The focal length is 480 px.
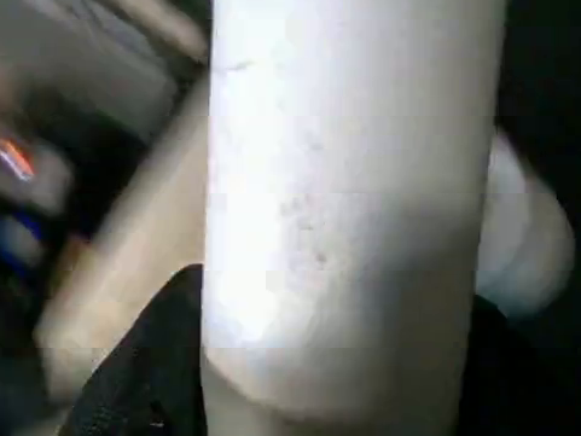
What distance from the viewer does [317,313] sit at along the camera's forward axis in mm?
65

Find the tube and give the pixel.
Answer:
(350,184)

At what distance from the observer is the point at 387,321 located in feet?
0.214

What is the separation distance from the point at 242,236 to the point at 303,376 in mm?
21

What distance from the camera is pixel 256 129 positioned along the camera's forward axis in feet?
0.214

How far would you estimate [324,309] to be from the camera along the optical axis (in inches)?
2.55

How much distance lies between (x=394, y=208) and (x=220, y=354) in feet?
0.110

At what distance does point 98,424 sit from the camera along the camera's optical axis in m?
0.062

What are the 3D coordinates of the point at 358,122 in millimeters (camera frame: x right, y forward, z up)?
(9, 62, 12)

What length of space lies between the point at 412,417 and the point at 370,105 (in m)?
0.044

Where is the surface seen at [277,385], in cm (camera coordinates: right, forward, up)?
(-0.2, 6.7, -2.4)

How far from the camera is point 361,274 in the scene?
64 mm

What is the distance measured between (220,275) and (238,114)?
0.078ft

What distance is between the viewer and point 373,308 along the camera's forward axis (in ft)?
0.213

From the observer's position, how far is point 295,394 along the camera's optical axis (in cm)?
6.6
